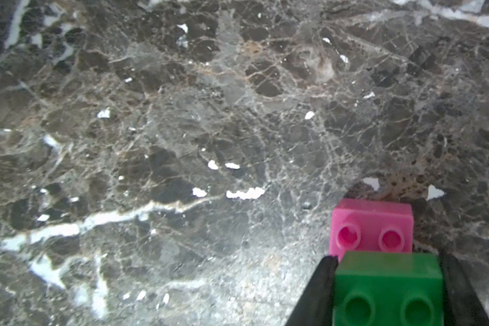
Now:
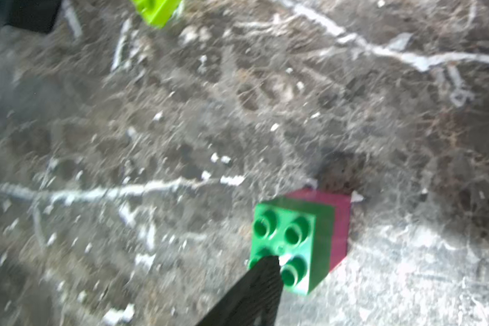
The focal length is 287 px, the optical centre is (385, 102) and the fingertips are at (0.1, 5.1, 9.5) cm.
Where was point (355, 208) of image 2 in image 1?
[434, 207]
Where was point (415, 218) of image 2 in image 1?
out of view
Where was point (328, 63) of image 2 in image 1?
[382, 30]
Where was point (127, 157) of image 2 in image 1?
[42, 183]
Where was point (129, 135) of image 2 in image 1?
[46, 148]
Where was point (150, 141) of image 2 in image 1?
[90, 154]
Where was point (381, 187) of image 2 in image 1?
[466, 177]
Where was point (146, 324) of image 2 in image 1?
out of view
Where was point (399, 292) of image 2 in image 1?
out of view
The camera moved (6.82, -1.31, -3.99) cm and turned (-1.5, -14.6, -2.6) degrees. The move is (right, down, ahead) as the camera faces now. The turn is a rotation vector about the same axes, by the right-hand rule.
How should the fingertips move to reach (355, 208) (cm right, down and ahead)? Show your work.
Match in image 1: (434, 207)
Lens distortion: small
With the camera's turn undone = (434, 207) rotated by (1.5, 14.6, 2.6) degrees = (508, 210)
Shift in x = 508 - 355 = 153 px
Pixels from centre = 508 - 385 = 123 px
Depth = (focal length * move right - pixels from centre * move ahead) / shift = (287 * 6.82 - 123 * (-3.99)) / 153 = (1957.34 - (-490.77)) / 153 = 2448.11 / 153 = 16.0 cm
Right of the camera ≈ -1.6 cm
Down from the camera ≈ 5.5 cm
Offset = (right, down, depth) - fingertips = (-1.6, 5.5, 16.0) - (0.1, 5.1, 9.5) = (-1.7, 0.4, 6.5) cm
Between the fingers? no
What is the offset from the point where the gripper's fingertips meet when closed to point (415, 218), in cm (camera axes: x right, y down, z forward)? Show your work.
Match in image 1: out of view, so can't triangulate
Depth by eye ≈ 14.9 cm
Right of the camera ≈ 1.6 cm
Down from the camera ≈ 5.6 cm
Offset = (right, down, depth) - fingertips = (1.6, 5.6, 14.9) - (0.1, 5.1, 9.5) = (1.5, 0.5, 5.4) cm
Between the fingers? no
